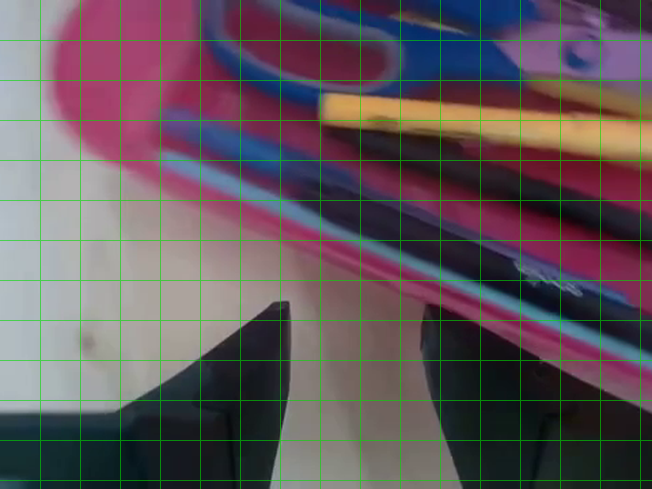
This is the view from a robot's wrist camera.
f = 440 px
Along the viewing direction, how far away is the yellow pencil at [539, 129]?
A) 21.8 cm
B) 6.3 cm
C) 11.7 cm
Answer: C)
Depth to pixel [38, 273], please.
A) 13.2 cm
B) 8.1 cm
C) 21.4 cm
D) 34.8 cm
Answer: A)
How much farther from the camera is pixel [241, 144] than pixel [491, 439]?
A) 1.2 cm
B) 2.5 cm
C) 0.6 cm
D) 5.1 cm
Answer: D)
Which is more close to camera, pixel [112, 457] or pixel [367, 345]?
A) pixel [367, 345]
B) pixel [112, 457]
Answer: B)
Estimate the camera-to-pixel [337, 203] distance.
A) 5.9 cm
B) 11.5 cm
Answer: B)
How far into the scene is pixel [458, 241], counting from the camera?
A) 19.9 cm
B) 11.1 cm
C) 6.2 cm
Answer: B)
